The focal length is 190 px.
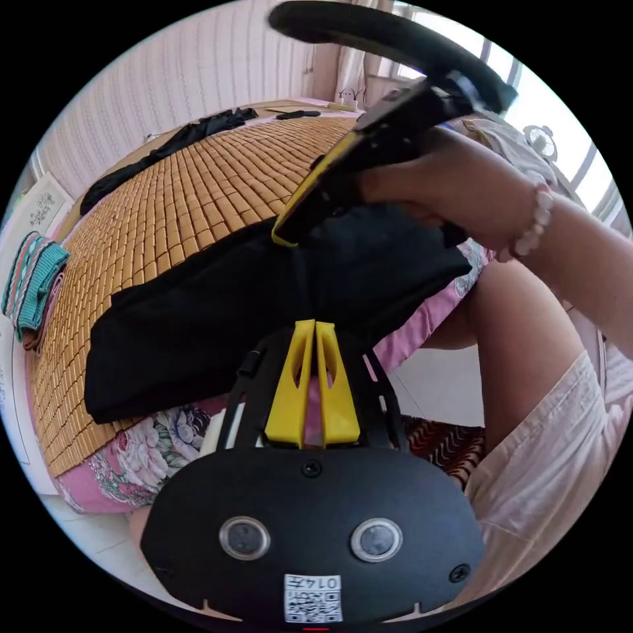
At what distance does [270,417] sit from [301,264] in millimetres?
167

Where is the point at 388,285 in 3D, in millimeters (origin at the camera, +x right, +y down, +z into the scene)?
(82, -44, 204)

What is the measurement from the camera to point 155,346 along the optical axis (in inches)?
5.87

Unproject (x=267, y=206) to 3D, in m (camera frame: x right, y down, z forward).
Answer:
(-0.084, -0.189, 0.262)

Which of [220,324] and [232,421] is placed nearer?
[232,421]

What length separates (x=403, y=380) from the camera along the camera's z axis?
2.380ft

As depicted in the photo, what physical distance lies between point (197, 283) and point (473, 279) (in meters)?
0.45

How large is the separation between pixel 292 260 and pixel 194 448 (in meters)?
0.23

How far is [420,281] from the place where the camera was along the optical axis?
0.695ft

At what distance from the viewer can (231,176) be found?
307mm

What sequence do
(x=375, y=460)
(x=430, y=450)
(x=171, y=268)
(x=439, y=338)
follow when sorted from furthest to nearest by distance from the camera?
(x=439, y=338), (x=430, y=450), (x=171, y=268), (x=375, y=460)

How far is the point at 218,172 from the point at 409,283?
477mm

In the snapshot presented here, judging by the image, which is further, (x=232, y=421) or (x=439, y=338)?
(x=439, y=338)

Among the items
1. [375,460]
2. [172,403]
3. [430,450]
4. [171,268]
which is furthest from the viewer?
[430,450]

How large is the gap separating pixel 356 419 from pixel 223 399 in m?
0.15

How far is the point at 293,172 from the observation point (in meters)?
0.32

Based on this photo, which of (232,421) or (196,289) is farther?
(196,289)

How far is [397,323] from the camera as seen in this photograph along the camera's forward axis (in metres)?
0.21

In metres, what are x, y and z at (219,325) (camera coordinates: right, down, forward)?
(-0.099, 0.003, 0.169)

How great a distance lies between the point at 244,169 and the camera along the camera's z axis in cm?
31.8

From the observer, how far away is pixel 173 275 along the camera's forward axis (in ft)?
0.60

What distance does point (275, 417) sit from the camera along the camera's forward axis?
0.07 m
